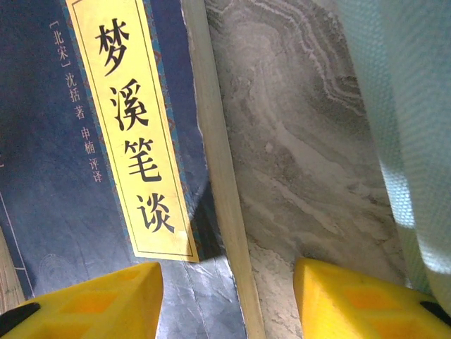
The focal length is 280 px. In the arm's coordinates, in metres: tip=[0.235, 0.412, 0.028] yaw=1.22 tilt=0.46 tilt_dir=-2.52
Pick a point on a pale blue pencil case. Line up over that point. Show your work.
Pale blue pencil case: at (416, 106)
Spot straight below the gripper: (229, 274)
Offset right in the image ≈ 0.044 m
Offset up in the image ≈ 0.054 m
Image right, in the arm's axes = (cos(yaw), sin(yaw)) = (cos(1.22), sin(1.22)) = (0.344, 0.939)
Image up, in the arm's axes = (-sin(yaw), cos(yaw)) = (-0.939, 0.344)
Move = offset right × image right + offset up × image up = 0.044 × (0.344, 0.939) + 0.054 × (-0.939, 0.344) = (-0.036, 0.060) m
Goal = tip + move = (0.235, 0.412) + (-0.036, 0.060) = (0.199, 0.472) m
Distance to move = √((-0.036)² + 0.060²) = 0.070 m
Lined up to begin with (within 0.02 m)? 0.070 ≥ 0.02, so no
